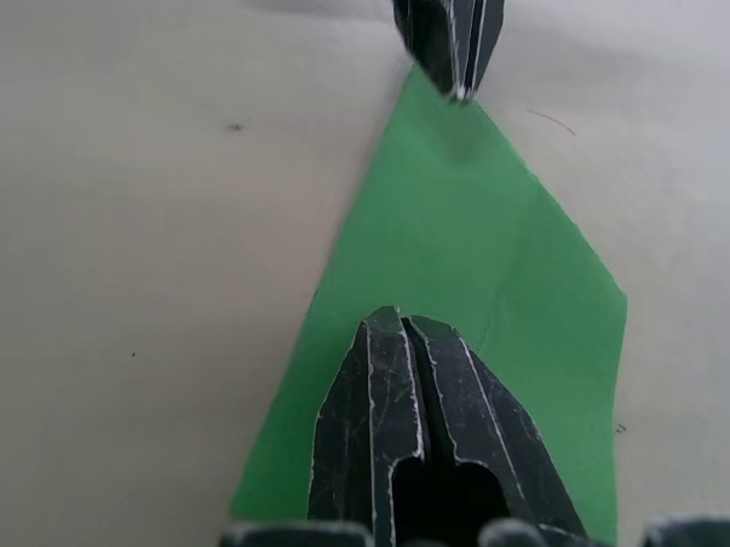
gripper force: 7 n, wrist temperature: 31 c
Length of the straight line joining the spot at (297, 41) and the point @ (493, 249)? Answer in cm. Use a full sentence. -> A straight line from the spot at (297, 41) to the point @ (493, 249) would be 8.8 cm long.
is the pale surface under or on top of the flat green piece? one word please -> under
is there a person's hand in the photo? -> no, there isn't
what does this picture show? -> a flat green piece with angled edges lies on a pale surface, with dark, scuffed gripper fingers above it.
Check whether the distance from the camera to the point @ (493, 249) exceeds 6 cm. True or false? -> true
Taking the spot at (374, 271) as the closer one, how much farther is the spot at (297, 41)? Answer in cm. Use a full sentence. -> Along the optical axis, the spot at (297, 41) is offset behind the spot at (374, 271) by 3.6 cm.
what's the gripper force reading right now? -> it's 7 n
